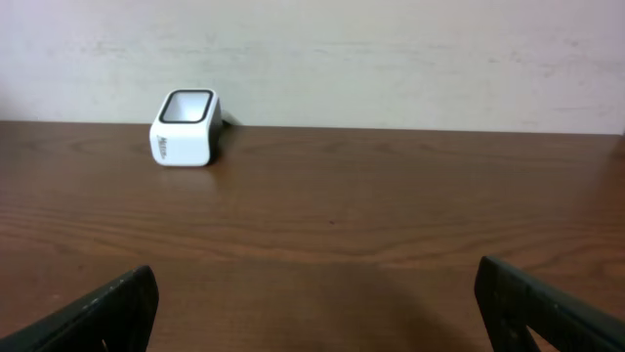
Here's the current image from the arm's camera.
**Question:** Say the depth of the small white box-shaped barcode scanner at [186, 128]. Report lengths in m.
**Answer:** 0.46 meters

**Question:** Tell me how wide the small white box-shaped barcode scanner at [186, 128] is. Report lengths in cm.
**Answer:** 10 centimeters

